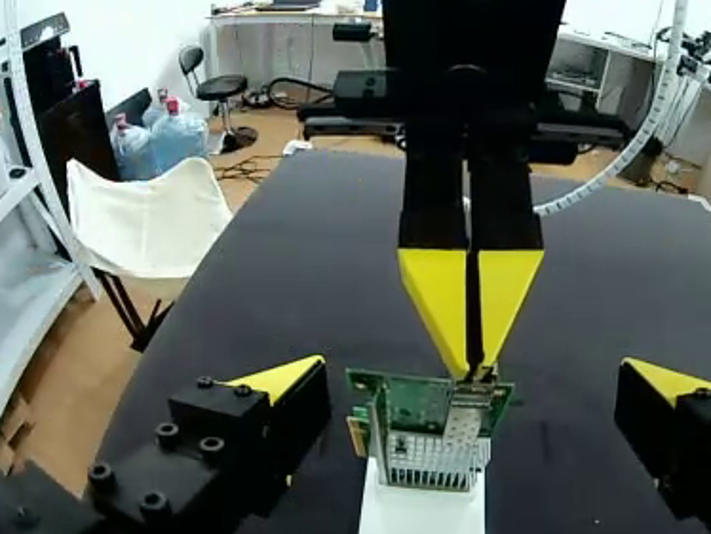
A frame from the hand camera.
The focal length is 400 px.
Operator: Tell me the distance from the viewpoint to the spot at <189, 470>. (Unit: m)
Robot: 0.061 m.
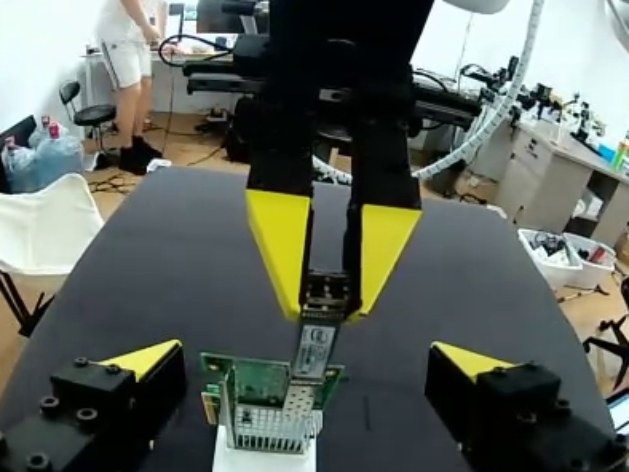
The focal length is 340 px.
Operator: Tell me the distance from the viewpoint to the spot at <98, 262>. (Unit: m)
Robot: 0.356 m.
